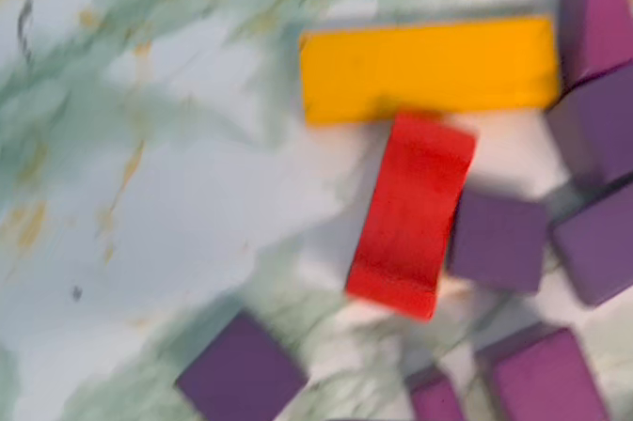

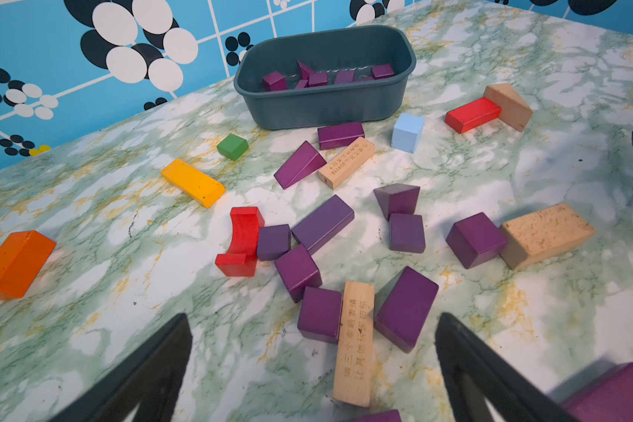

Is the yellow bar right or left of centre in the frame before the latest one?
right
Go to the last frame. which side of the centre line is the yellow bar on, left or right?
left
